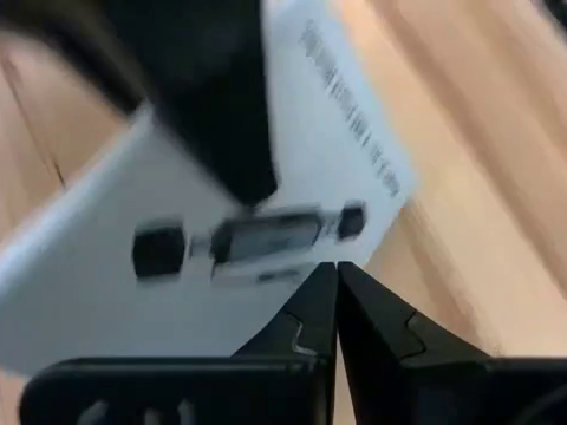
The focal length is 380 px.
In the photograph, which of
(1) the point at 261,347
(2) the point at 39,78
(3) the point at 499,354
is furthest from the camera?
(2) the point at 39,78

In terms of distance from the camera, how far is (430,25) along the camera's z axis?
0.187m

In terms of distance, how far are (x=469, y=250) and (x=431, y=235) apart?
0.055 feet

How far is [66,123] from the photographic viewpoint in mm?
153

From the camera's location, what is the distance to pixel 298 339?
0.062 metres

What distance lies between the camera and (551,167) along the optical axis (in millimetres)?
167

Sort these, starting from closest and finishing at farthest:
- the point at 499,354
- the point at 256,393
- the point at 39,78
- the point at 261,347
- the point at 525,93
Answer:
1. the point at 256,393
2. the point at 261,347
3. the point at 499,354
4. the point at 39,78
5. the point at 525,93

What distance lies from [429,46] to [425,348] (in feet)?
0.553

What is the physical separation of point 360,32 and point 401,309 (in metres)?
0.152

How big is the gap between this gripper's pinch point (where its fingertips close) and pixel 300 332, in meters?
0.046

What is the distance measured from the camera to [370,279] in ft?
0.297

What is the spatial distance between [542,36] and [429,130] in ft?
0.311

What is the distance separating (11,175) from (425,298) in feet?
0.526

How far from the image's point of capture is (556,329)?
143mm

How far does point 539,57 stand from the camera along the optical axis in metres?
0.187

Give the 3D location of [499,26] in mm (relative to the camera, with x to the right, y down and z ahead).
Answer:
(113, -97, 192)

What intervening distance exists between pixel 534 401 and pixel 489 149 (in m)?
0.157

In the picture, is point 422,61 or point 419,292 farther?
point 422,61

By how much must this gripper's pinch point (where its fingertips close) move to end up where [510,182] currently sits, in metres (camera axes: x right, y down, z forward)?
(0.083, -0.033, 0.054)

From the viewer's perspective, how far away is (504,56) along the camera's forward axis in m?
0.186

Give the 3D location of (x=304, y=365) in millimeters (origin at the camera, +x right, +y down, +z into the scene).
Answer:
(2, 14, 34)

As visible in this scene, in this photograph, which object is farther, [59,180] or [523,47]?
[523,47]

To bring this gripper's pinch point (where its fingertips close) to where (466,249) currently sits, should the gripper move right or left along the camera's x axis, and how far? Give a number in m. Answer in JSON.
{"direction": "right", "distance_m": 0.057}

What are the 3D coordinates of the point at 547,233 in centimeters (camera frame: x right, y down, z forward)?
(11.3, 0.9, 15.6)

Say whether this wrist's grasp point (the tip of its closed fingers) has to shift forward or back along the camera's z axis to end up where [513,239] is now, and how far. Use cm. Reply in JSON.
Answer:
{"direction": "forward", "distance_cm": 4.5}

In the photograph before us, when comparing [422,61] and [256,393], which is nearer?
[256,393]

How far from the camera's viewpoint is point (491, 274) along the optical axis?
148mm
